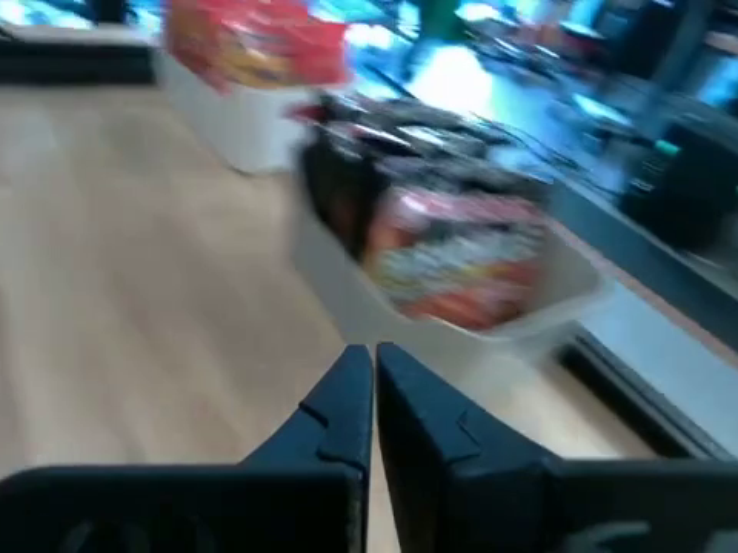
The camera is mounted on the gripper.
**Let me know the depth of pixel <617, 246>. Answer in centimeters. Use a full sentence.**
From where the picture was taken, pixel <617, 246> is about 245.3 cm away.

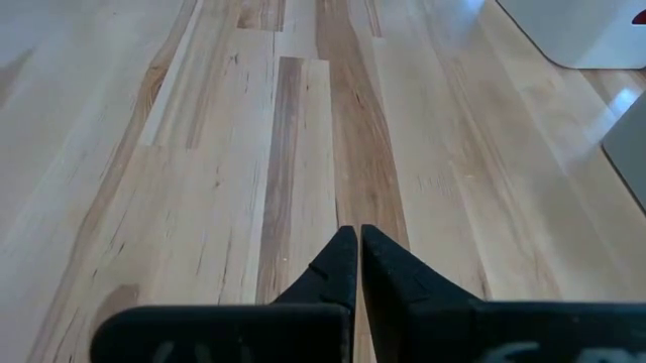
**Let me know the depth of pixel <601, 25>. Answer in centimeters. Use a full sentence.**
From where the picture was taken, pixel <601, 25> is about 30.5 cm away.

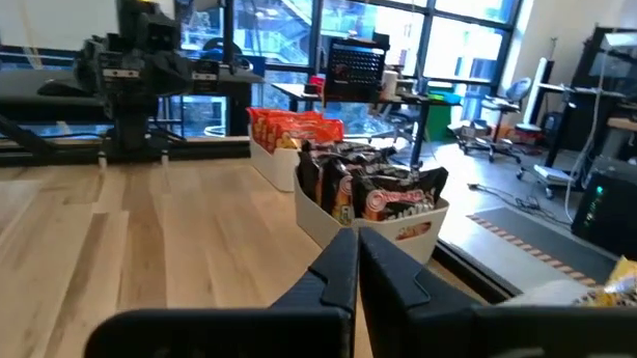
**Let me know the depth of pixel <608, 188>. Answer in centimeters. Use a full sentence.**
From where the picture was taken, pixel <608, 188> is about 230.2 cm away.

